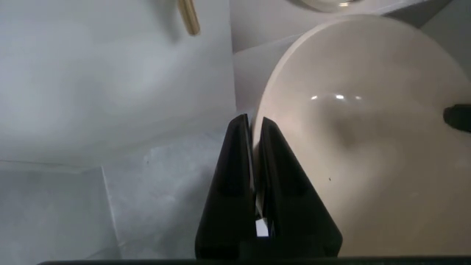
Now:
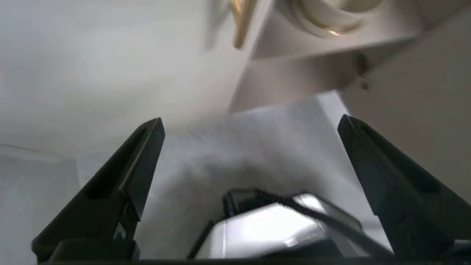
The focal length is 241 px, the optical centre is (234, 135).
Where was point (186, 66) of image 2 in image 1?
[160, 64]
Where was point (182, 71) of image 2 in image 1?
[158, 70]
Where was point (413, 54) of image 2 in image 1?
[455, 15]
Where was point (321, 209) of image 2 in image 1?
hidden
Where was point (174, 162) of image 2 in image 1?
[193, 165]
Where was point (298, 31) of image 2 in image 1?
[296, 9]
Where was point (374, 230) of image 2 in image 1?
hidden
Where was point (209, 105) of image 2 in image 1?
[212, 104]
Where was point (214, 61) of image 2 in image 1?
[190, 55]
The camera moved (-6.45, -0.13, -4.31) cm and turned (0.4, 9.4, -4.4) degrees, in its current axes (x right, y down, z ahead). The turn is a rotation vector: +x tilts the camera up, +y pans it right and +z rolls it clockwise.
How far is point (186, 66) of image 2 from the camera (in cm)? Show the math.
Same point in image 1: (160, 64)
Lens distortion: small
Without the rotation = (160, 64) rotated by (-0.4, -9.4, 4.4) degrees = (120, 54)
Disparity in x = 120 - 186 = -66 px
Pixels from centre = 120 - 234 = -114 px
Depth = (focal length * move right - pixels from centre * move ahead) / disparity = (241 * (-6.45) - (-114) * (-4.31)) / (-66) = (-1554.45 - 491.34) / (-66) = -2045.79 / (-66) = 31.0 cm
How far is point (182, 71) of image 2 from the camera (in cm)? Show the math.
Same point in image 1: (158, 70)
Lens distortion: small
Without the rotation = (158, 70) rotated by (-0.4, -9.4, 4.4) degrees = (118, 60)
Disparity in x = 118 - 182 = -64 px
Pixels from centre = 118 - 234 = -116 px
Depth = (focal length * move right - pixels from centre * move ahead) / disparity = (241 * (-6.45) - (-116) * (-4.31)) / (-64) = (-1554.45 - 499.96) / (-64) = -2054.41 / (-64) = 32.1 cm
